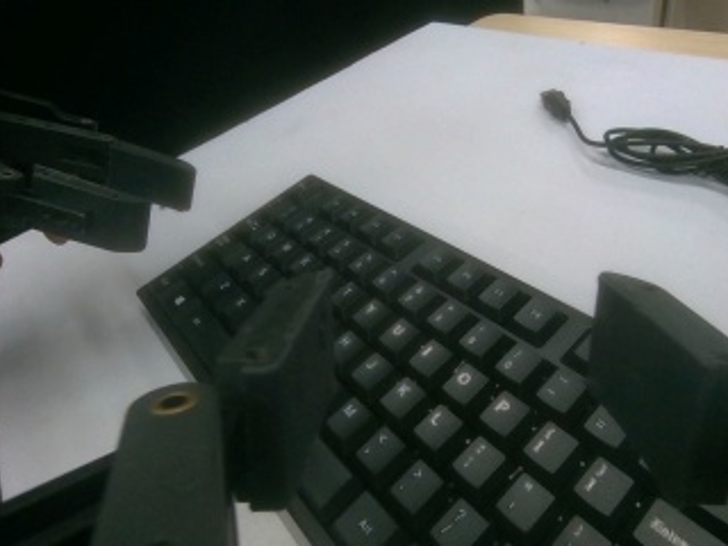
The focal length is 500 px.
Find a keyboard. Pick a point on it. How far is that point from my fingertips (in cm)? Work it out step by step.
Where the fingertips would meet: pixel (456, 302), depth ~ 11.2 cm
Keyboard: pixel (474, 451), depth ~ 16.2 cm
Forward = object depth - fingertip depth = 16.2 - 11.2 = 5.0 cm
Right of the fingertips ~ 1.0 cm
Down from the fingertips ~ 5.2 cm
Straight-line distance = sqrt(forward**2 + right**2 + down**2) = sqrt(5.0**2 + 1.0**2 + 5.2**2) = 7.3 cm
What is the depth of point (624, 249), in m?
0.244
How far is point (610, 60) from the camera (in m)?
0.398
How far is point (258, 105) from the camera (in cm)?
54.5
